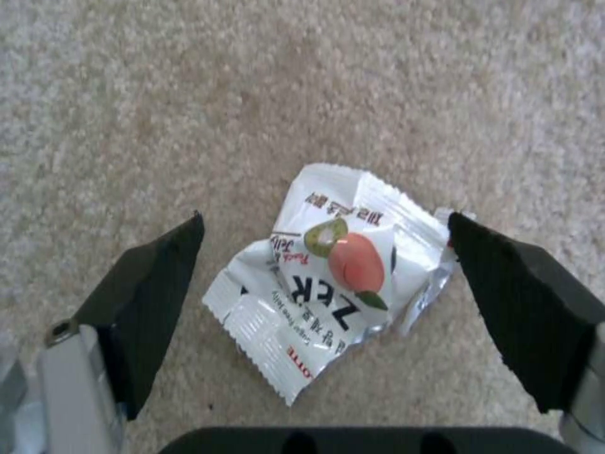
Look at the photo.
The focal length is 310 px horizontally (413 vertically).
[request] What distance is the spot at pixel (x=11, y=205) from the camera at? In centimetres, please.
[reply] 12.7
[request] Does the camera see the spot at pixel (x=106, y=297) at a greater distance than the spot at pixel (x=49, y=192)?
[reply] Nope
[request] If I'm looking through this camera, how far away is the spot at pixel (x=461, y=59)? In centimetres, please.
[reply] 13.8
